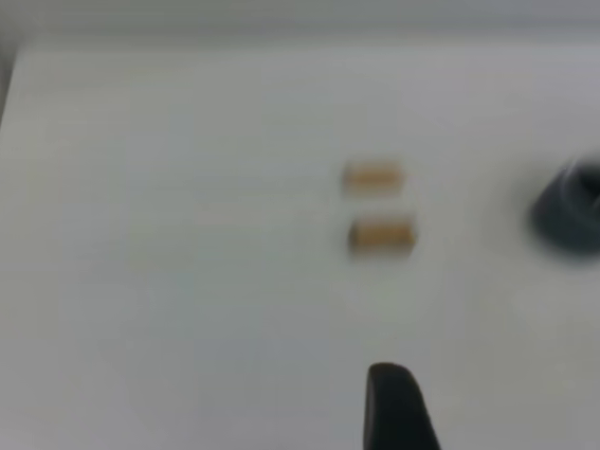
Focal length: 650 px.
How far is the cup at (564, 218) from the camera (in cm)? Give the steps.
True span ≈ 8.3 cm
Edges: (564, 168), (564, 250)
Span in the image = 250 − 168 = 82 px
Distance = focal length × true span / span in the image = 650 × 8.3 / 82 = 65.8 cm
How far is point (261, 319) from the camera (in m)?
0.628
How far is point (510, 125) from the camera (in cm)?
73.9
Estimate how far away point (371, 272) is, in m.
0.653
